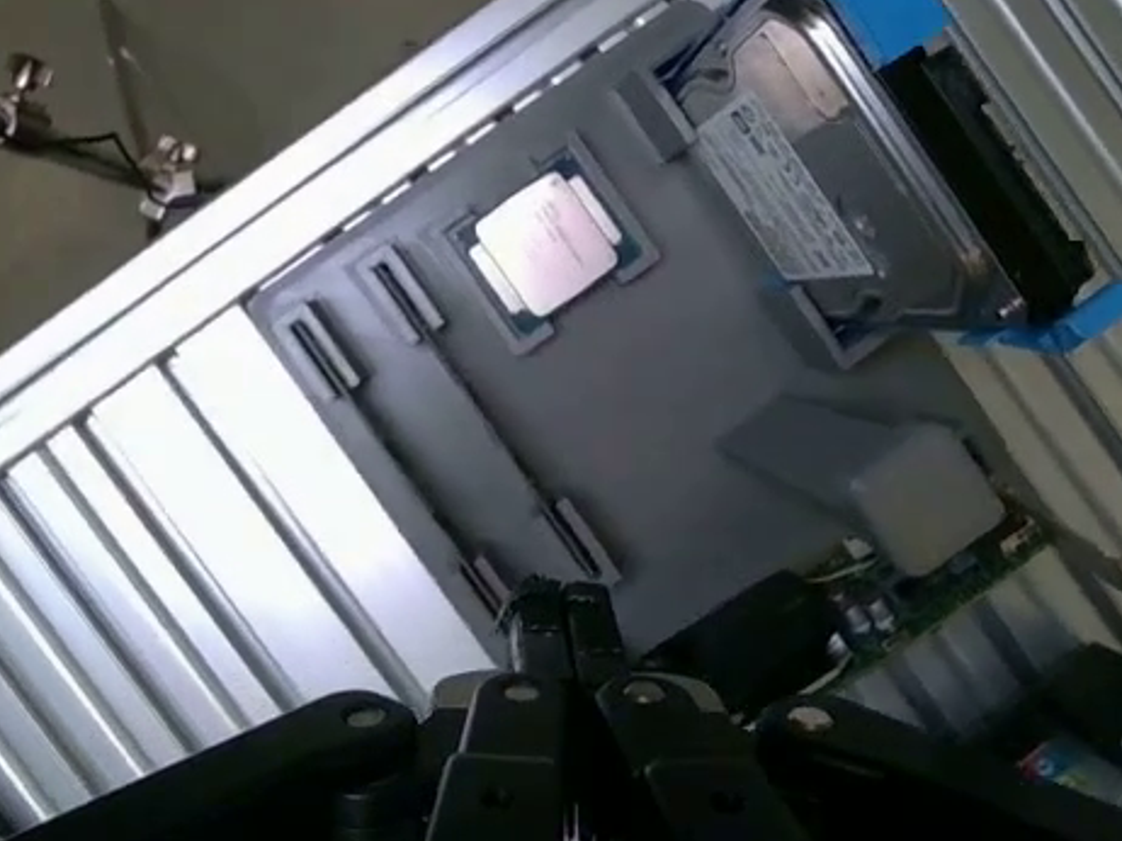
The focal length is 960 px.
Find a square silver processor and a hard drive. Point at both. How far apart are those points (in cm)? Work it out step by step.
Square silver processor: at (550, 244), depth ≈ 34.4 cm
Hard drive: at (807, 142), depth ≈ 25.0 cm
Offset in the image plane ≈ 6.3 cm
Depth offset = 34.4 − 25.0 = 9.4 cm
Straight-line distance = √(offset in the image plane² + depth offset²) = √(6.3² + 9.4²) = 11.3 cm
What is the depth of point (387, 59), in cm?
119.7
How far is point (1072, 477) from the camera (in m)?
0.370
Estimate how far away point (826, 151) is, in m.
0.243
